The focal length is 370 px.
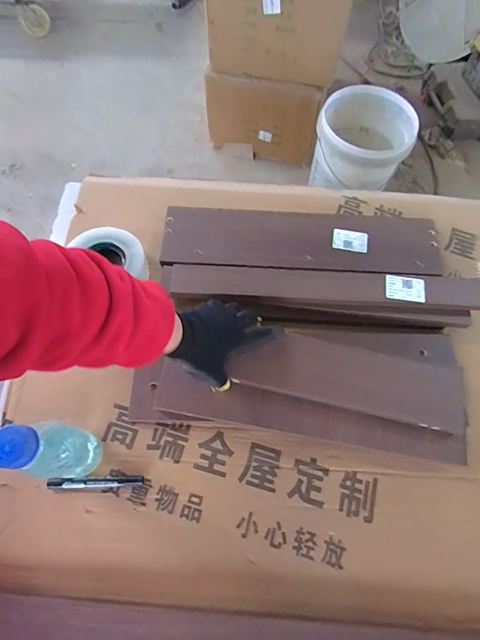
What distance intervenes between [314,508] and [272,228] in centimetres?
44.9

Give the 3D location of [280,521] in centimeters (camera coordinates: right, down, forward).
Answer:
(5.5, 27.4, 49.7)

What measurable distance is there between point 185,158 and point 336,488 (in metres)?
1.470

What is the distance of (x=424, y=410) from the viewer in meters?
0.509

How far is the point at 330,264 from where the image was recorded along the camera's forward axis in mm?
637

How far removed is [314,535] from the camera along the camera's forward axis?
19.36 inches

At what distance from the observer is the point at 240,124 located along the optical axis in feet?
4.762

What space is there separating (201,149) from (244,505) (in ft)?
4.772

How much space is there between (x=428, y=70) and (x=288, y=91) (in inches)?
37.69

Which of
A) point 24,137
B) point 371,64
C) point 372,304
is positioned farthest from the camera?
point 371,64

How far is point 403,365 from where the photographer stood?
53.5 cm

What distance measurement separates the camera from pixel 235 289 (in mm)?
574

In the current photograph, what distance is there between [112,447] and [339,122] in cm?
134.1

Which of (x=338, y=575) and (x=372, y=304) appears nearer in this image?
(x=338, y=575)

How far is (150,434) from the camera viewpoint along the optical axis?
0.534 meters

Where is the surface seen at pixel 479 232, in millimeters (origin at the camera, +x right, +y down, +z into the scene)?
(450, -164, 687)

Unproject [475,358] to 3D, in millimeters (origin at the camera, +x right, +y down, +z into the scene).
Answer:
(378, 61, 589)

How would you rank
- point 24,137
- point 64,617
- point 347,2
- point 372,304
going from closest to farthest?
point 64,617
point 372,304
point 347,2
point 24,137

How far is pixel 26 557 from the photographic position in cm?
47.4

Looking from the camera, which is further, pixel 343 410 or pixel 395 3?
pixel 395 3

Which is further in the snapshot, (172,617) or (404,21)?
(404,21)

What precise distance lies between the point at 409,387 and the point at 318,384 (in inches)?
5.11

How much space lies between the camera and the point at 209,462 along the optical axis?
52.3 cm
